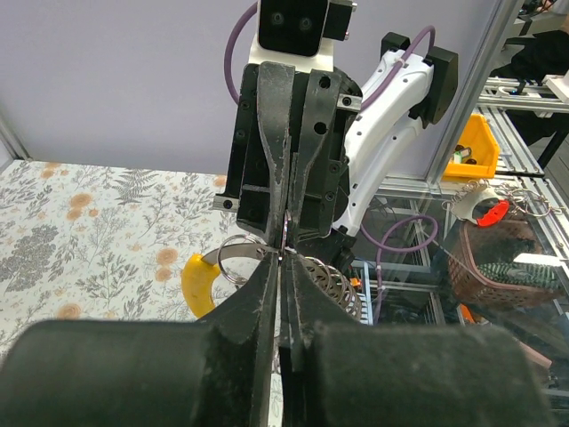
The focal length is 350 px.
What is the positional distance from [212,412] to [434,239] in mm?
731

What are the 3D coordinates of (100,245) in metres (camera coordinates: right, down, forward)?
(-0.361, 0.052, 0.664)

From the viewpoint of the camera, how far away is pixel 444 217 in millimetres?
744

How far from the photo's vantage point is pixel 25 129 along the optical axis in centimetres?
82.9

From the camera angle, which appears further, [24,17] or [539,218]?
[539,218]

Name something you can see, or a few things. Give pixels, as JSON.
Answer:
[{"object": "ring", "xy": [233, 255]}]

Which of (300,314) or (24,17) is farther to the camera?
(24,17)

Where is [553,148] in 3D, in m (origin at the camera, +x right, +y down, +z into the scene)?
(1.149, -0.301, 1.470)

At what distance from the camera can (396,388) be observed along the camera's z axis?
1.18 inches

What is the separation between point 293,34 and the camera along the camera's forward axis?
22.0 cm

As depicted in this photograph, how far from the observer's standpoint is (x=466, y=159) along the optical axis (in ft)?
2.857

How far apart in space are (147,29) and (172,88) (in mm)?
116

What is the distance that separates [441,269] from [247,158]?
55.4cm

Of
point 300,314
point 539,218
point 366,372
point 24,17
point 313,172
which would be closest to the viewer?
point 366,372

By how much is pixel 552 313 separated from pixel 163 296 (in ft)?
2.215

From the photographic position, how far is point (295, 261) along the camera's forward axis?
129 millimetres

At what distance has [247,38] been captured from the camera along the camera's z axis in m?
0.637

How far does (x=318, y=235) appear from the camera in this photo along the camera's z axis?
222 mm
